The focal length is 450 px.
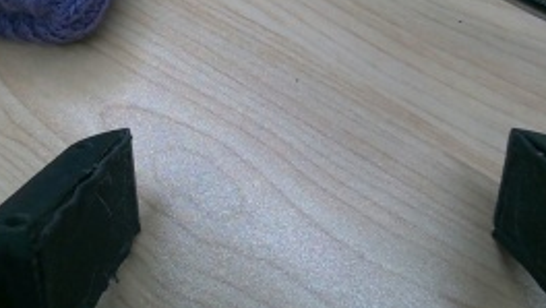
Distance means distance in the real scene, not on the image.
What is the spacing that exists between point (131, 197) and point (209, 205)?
23mm

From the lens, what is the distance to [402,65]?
0.121 m

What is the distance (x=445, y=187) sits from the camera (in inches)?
4.17

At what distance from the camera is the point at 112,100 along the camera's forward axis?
11.8cm

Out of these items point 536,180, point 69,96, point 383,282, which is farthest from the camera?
point 69,96

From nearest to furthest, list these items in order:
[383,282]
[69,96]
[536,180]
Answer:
[536,180]
[383,282]
[69,96]

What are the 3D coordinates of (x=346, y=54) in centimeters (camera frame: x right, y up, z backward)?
(2.0, 2.7, -12.2)

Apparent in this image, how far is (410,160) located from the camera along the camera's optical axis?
0.109 metres

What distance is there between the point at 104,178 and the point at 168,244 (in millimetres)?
31

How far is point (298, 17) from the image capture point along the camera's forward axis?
0.128 metres

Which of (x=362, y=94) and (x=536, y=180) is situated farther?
(x=362, y=94)

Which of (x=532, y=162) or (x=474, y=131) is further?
(x=474, y=131)

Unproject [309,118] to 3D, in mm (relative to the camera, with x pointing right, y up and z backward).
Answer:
(9, 9, -114)

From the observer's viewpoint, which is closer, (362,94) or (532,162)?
(532,162)

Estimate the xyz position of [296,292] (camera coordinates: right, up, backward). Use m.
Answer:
(0.005, -0.029, -0.097)

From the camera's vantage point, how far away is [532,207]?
76 mm

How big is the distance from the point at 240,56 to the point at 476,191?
0.069m

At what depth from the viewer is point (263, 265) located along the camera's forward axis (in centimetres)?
10.0

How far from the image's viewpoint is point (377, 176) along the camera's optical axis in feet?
0.353

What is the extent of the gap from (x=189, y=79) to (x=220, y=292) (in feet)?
0.181

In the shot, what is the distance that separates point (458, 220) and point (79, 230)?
79 millimetres

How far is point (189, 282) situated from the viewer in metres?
0.099

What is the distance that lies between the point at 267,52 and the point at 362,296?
67 millimetres
